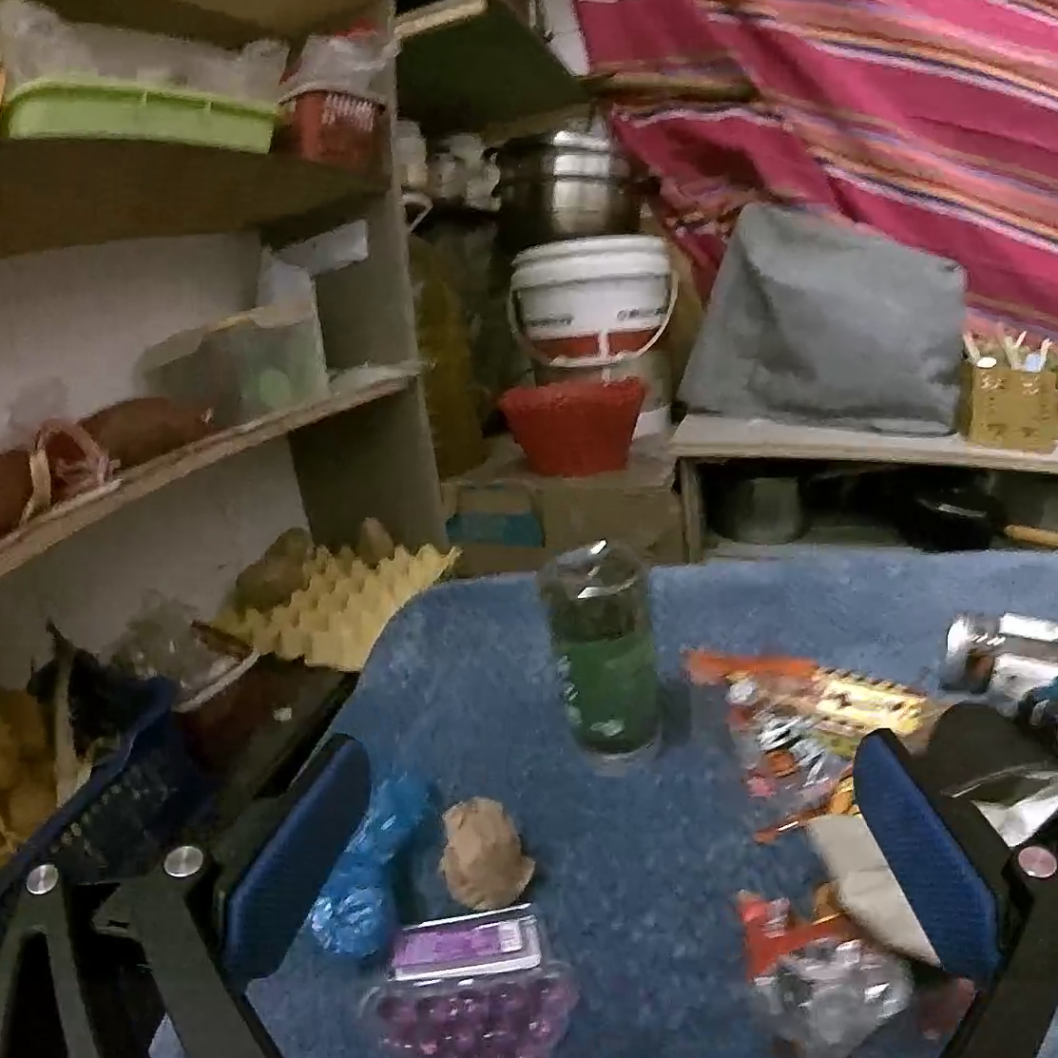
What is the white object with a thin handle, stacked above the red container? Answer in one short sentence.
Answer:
It is a plastic bucket.
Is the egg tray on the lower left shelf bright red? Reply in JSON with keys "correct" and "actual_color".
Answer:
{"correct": false, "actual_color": "yellow"}
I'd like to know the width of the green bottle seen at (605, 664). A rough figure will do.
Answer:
Roughly 2 in
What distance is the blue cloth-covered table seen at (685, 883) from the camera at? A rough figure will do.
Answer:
Roughly 10 in
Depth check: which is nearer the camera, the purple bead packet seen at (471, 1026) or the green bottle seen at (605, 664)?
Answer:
The purple bead packet
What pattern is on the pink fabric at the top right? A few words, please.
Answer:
Multicoloured stripes
